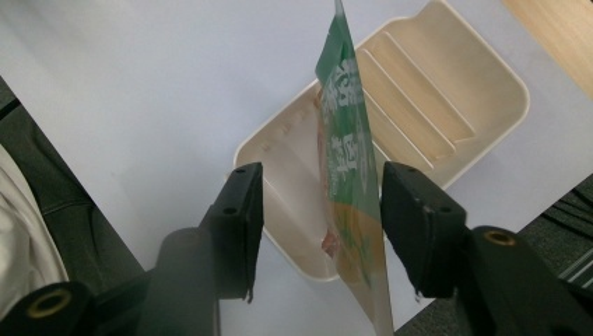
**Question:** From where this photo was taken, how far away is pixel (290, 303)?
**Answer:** 330 millimetres, roughly.

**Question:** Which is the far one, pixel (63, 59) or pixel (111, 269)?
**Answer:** Pixel (111, 269) is farther.

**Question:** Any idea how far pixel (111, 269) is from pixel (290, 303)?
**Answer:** About 299 millimetres apart.

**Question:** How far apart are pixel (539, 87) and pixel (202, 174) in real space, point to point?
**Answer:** Around 378 millimetres.

